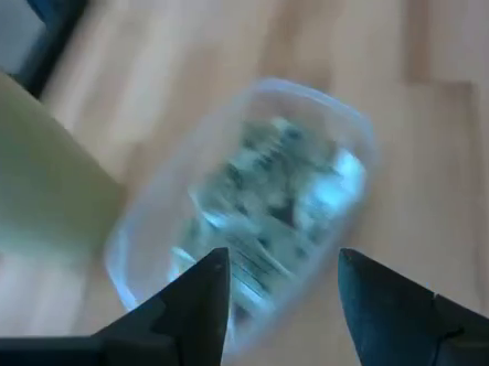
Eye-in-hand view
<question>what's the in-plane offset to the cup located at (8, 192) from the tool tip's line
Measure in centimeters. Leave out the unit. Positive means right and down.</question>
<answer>[-12.8, -0.1]</answer>
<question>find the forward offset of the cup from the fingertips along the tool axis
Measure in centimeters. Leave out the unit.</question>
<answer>6.5</answer>
